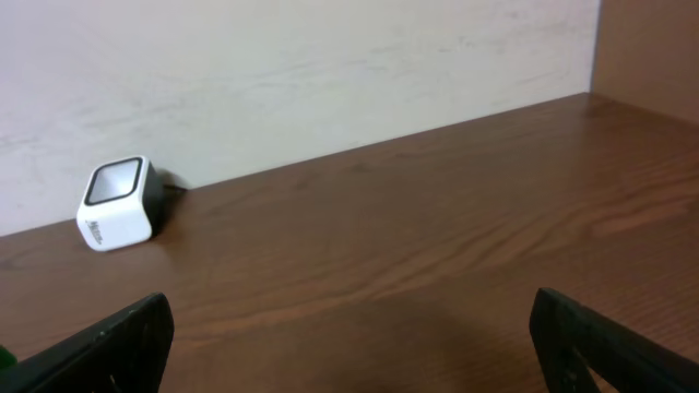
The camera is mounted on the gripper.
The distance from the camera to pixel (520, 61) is 57.3 cm.
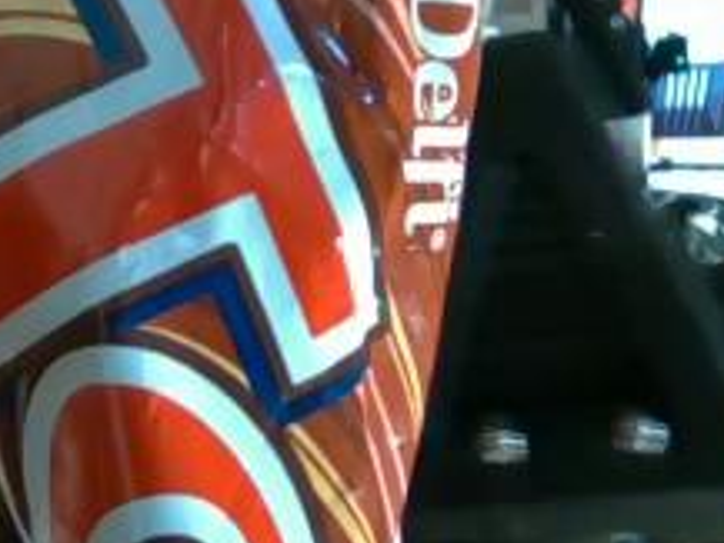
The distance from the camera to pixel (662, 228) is 16.7 cm.
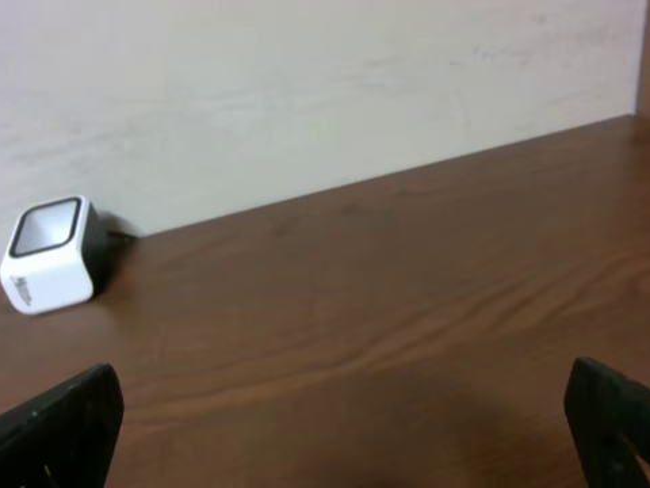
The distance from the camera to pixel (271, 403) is 31.4 cm.
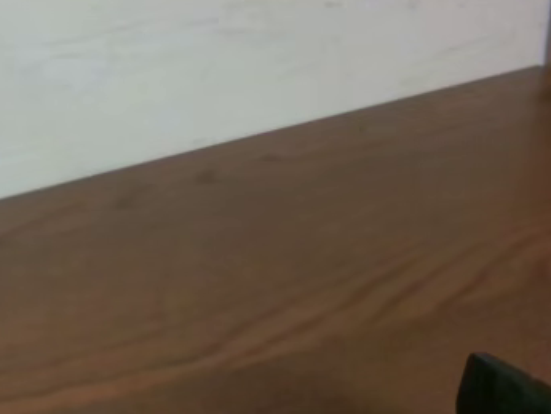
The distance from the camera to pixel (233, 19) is 54.4 cm.
